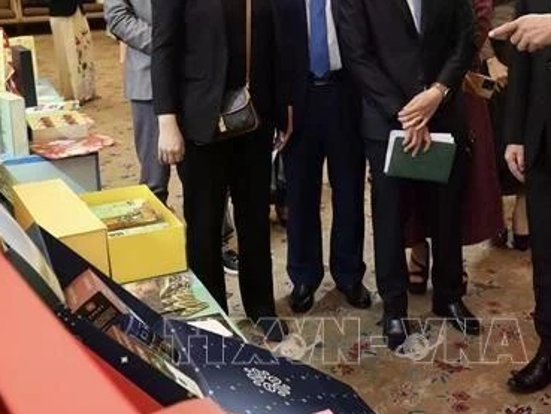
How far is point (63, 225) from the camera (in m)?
1.522
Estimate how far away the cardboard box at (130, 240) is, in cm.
167.8
